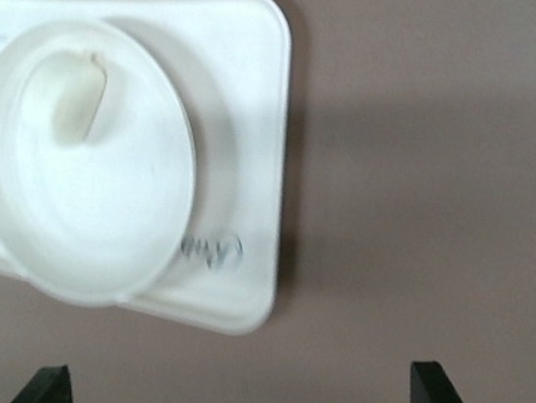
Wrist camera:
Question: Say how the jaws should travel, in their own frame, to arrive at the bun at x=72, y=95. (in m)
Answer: 0.122 to the left, 0.079 up and 0.220 forward

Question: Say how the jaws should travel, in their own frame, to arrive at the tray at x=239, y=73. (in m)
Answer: 0.012 to the left, 0.093 up and 0.206 forward

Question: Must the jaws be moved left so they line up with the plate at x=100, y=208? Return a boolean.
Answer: True

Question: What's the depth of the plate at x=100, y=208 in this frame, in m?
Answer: 0.416

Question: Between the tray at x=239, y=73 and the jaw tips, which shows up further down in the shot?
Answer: The jaw tips

